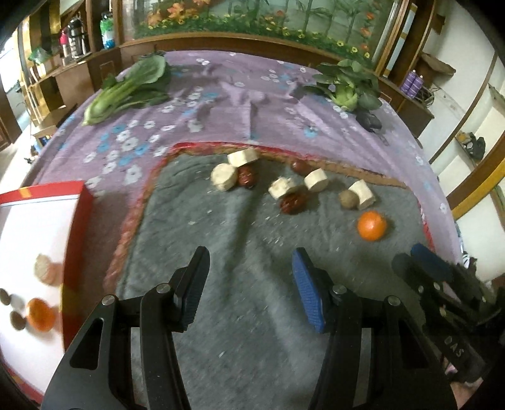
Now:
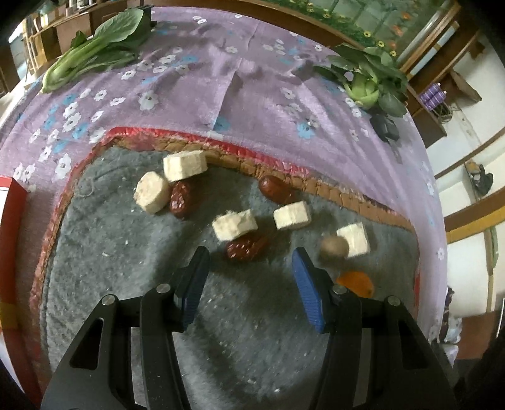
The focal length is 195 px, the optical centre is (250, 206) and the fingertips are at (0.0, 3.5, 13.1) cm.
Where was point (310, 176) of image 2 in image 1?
[320, 159]
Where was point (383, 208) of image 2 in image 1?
[378, 175]
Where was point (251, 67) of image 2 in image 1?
[260, 95]
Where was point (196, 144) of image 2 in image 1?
[243, 147]
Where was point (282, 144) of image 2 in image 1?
[296, 144]
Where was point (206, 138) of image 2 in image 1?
[248, 144]
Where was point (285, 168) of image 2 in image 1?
[303, 157]
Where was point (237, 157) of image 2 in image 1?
[272, 153]
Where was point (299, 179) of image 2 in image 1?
[314, 162]
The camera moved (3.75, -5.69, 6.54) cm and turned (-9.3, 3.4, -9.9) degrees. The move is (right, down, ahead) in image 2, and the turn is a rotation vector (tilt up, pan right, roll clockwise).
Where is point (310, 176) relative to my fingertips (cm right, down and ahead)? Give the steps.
Same point in image 1: (320, 159)
Lens distortion: small
Corrected for the turn = (320, 159) rotated by (9.3, -3.4, 9.9) degrees = (320, 138)
Parallax in y = 138 − 176 = -38 px
Pixels from centre = 138 − 206 = -68 px
Depth = (focal length × move down − pixels from centre × move ahead) / parallax = (195 × (-5.69) − (-68) × 6.54) / (-38) = (-1109.55 − (-444.72)) / (-38) = -664.83 / (-38) = 17.5 cm
Right of the camera ≈ 5.6 cm
Down from the camera ≈ -2.8 cm
Offset = (right, down, depth) − fingertips = (5.6, -2.8, 17.5) − (0.0, 3.5, 13.1) = (5.6, -6.3, 4.4) cm
Between the fingers? no
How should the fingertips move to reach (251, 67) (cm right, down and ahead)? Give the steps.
Same point in image 1: (260, 95)
Lens distortion: too large to triangulate
Depth ≈ 21.1 cm
Right of the camera ≈ 0.2 cm
Down from the camera ≈ -18.5 cm
Offset = (right, down, depth) − fingertips = (0.2, -18.5, 21.1) − (0.0, 3.5, 13.1) = (0.2, -22.0, 8.0) cm
Between the fingers? no
